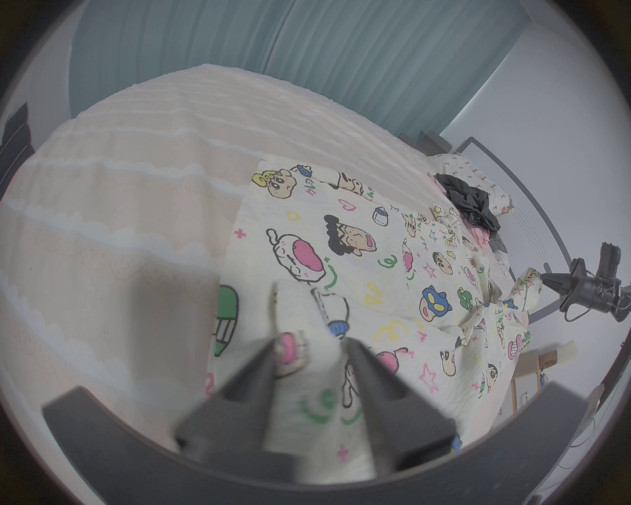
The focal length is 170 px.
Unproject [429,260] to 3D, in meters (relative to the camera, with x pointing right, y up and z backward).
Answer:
(0.169, -0.012, -0.224)

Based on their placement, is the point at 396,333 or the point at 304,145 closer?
the point at 396,333

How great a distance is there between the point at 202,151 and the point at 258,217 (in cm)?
11.3

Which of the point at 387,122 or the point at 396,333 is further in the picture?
the point at 387,122

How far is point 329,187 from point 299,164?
0.046m

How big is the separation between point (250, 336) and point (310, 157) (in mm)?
238

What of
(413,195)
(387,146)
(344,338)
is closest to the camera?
(344,338)

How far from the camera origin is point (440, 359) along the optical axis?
0.109 metres

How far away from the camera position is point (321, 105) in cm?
51.4

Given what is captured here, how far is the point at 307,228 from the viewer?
0.147m

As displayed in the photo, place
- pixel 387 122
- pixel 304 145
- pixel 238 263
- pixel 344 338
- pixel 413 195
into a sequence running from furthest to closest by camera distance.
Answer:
pixel 387 122 → pixel 413 195 → pixel 304 145 → pixel 238 263 → pixel 344 338

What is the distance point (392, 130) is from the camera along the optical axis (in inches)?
49.95

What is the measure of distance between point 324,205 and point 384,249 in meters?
0.080

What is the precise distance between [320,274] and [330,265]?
14 mm

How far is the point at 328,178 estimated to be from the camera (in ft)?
0.651

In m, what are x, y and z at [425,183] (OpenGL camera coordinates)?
(0.393, 0.247, -0.520)

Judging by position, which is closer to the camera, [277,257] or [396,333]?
[396,333]

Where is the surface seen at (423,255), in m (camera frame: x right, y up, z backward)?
(0.158, -0.004, -0.223)

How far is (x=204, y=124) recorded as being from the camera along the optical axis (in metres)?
0.177

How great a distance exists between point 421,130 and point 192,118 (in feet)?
6.520

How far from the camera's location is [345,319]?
0.082 m

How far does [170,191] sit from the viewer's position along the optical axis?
4.20 inches

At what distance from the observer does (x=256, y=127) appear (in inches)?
8.74
